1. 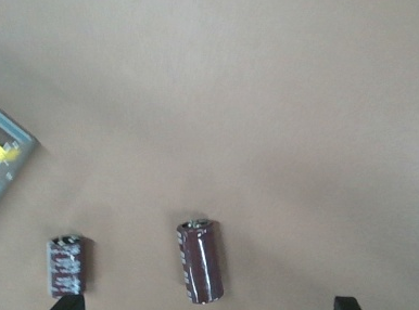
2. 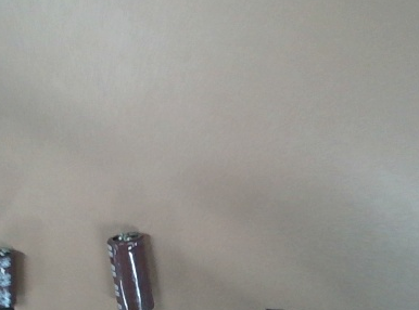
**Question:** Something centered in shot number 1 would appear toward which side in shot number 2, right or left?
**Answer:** left

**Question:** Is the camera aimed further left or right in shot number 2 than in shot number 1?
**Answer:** right

